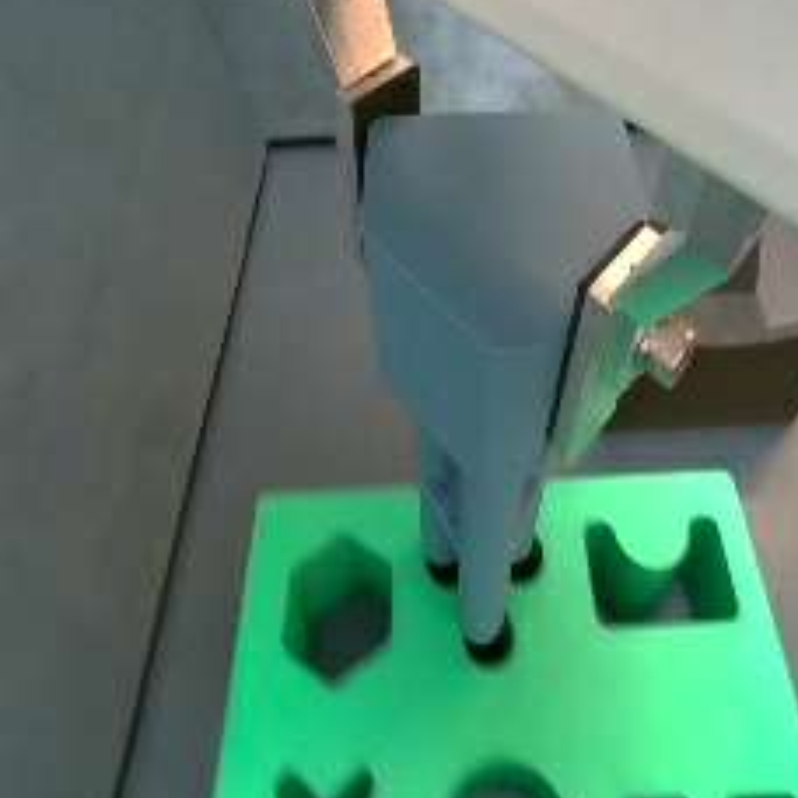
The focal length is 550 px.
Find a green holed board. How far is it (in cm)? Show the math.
Pixel: (607, 712)
Endpoints: (232, 673), (785, 673)
Size in pixels = 785 − 232 = 553 px
True size ≈ 22.7 cm
Distance = focal length × true size ÷ size in pixels = 550 × 22.7 ÷ 553 = 22.6 cm
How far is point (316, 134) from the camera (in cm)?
47.9
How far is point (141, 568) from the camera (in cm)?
28.9
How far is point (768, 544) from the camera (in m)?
0.295
